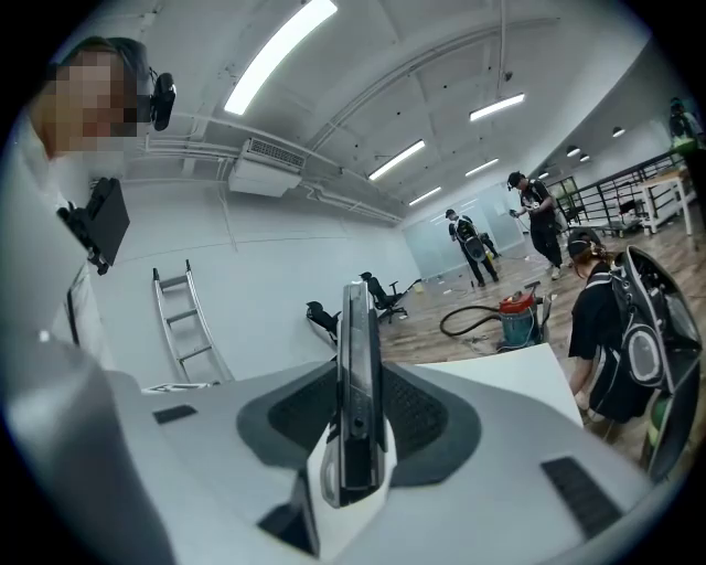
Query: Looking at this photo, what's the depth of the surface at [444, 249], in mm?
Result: 6010
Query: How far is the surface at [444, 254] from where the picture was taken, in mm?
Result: 6050
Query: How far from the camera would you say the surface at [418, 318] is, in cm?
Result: 309.9
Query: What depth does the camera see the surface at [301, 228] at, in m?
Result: 3.035
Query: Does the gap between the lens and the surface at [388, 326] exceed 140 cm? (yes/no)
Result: Yes
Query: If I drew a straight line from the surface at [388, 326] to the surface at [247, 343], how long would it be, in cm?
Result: 257.2
